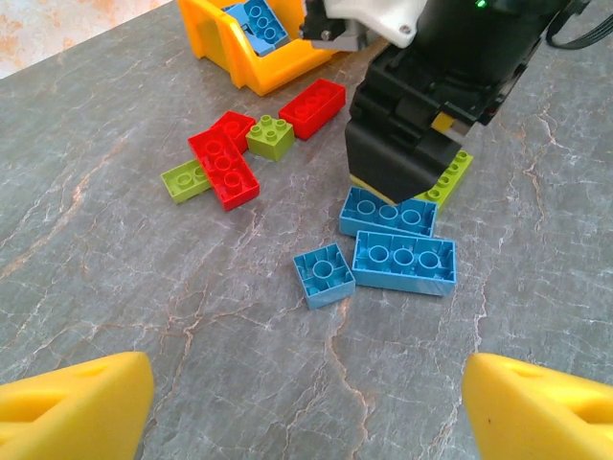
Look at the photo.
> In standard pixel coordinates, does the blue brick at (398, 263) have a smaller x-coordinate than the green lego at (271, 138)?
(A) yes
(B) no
(B)
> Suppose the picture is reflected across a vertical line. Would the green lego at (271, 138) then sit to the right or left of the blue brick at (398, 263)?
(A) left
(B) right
(B)
